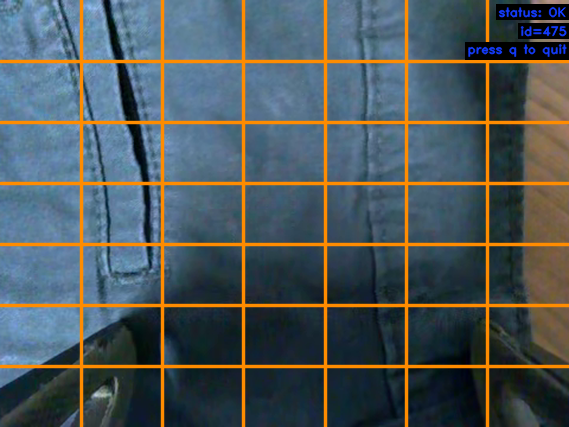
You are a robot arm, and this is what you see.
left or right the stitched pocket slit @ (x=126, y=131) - left
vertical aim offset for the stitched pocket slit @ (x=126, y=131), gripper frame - up: 49 mm
